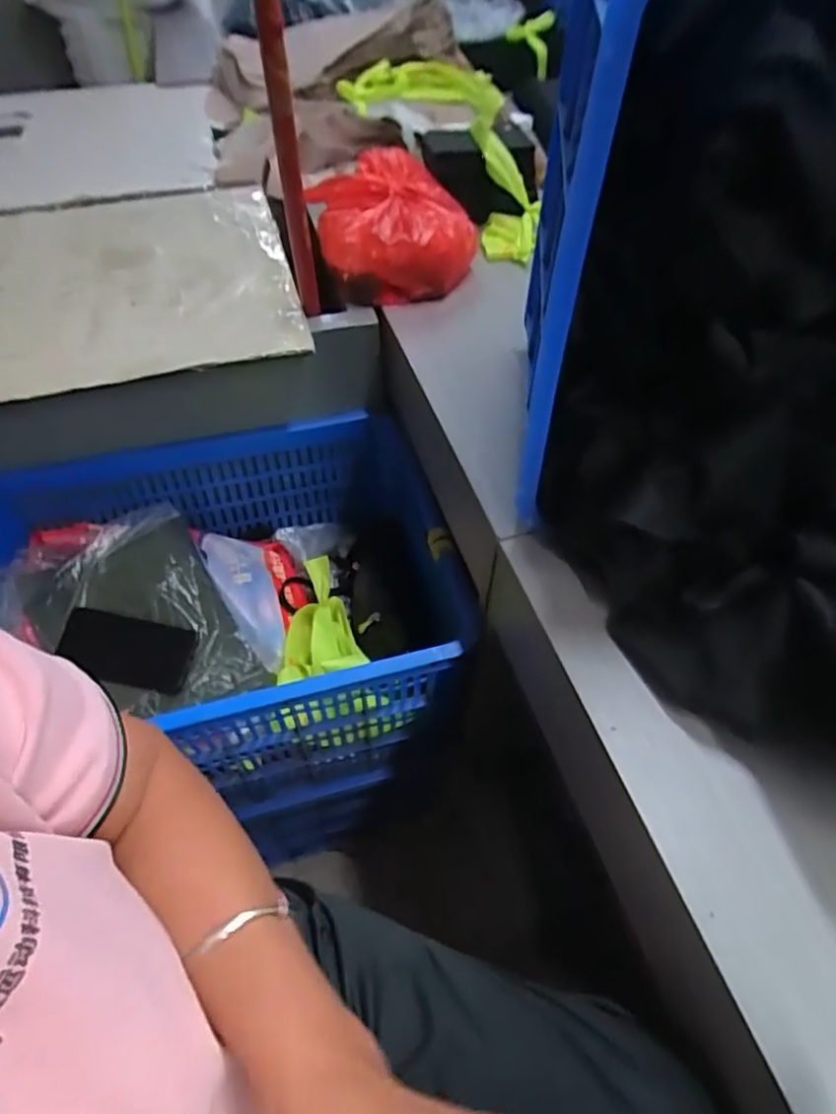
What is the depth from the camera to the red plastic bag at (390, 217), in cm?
87.8
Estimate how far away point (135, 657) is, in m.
0.804
